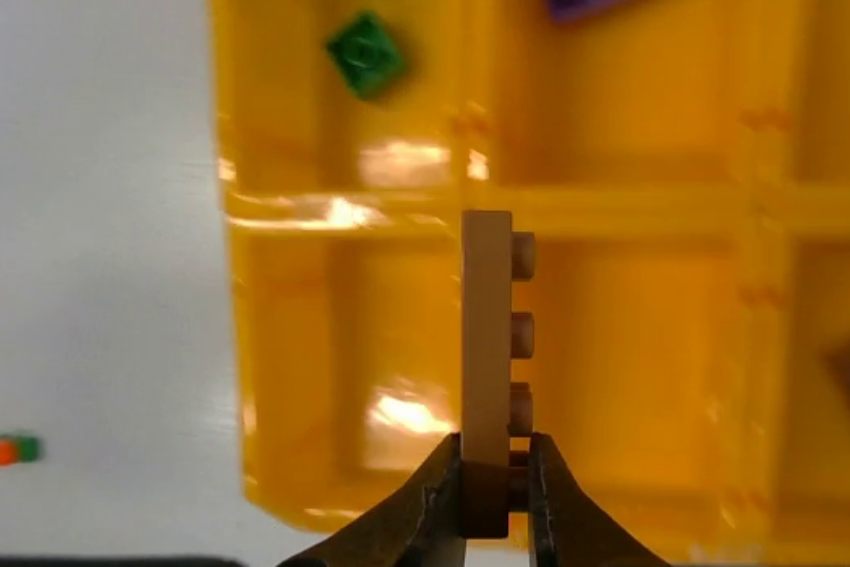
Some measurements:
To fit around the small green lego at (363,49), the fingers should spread 3.0 centimeters.
